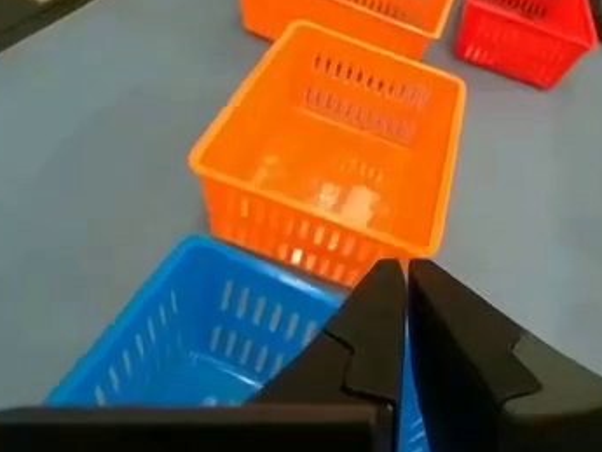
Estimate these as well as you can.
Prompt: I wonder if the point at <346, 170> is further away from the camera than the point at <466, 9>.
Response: no

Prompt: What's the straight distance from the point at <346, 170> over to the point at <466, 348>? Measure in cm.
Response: 27.4 cm

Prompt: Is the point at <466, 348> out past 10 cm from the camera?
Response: no

